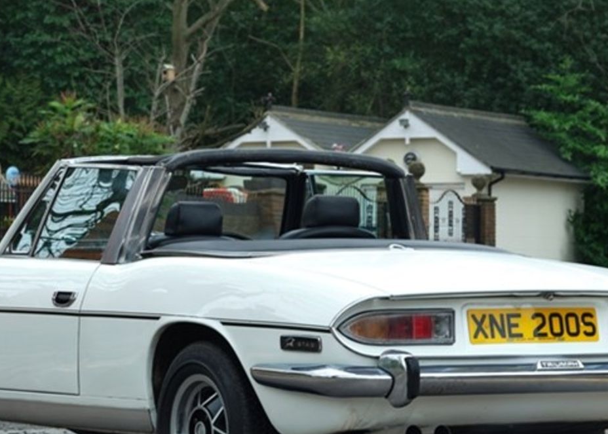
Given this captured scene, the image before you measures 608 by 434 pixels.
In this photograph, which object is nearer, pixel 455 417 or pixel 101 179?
pixel 455 417

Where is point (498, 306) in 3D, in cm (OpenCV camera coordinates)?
(76, 35, 773)

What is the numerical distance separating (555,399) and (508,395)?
235mm

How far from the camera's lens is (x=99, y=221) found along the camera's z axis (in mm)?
9196

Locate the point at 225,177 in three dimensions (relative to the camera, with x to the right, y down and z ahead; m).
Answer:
(-0.37, -0.19, 9.30)

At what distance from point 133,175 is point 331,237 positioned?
3.21 ft

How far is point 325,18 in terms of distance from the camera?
56.1 metres

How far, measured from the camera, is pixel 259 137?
167 feet

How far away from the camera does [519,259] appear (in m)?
8.56

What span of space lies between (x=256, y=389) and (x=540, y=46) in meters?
47.0

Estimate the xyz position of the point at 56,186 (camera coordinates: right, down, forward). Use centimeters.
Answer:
(-121, -15, 959)

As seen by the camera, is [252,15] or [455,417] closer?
[455,417]

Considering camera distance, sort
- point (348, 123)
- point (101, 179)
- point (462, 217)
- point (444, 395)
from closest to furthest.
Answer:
point (444, 395), point (101, 179), point (462, 217), point (348, 123)

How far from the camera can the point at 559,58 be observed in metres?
54.2

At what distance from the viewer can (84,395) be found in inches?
347

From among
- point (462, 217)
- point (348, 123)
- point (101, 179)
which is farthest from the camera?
point (348, 123)

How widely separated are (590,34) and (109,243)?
45.8 meters

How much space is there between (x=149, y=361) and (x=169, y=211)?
0.85 m

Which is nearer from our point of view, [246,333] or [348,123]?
[246,333]

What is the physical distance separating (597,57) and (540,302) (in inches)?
1842

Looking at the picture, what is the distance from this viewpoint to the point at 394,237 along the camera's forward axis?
964cm

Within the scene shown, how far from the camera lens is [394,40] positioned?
56.8 meters

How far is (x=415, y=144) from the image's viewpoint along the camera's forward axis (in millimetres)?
50284
